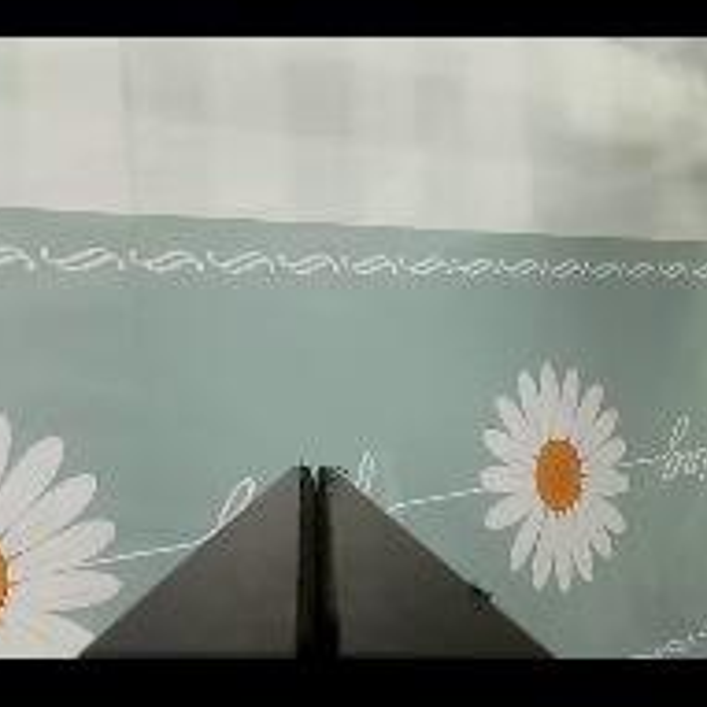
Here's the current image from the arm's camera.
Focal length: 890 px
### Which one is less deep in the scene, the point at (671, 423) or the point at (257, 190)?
point at (257, 190)

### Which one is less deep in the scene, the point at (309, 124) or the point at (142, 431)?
point at (142, 431)

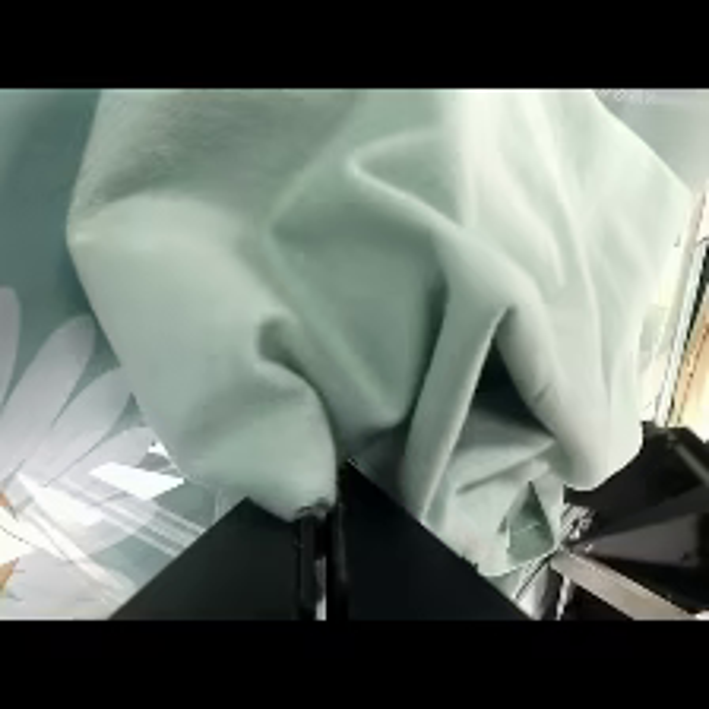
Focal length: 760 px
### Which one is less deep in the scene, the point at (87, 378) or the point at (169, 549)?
point at (87, 378)

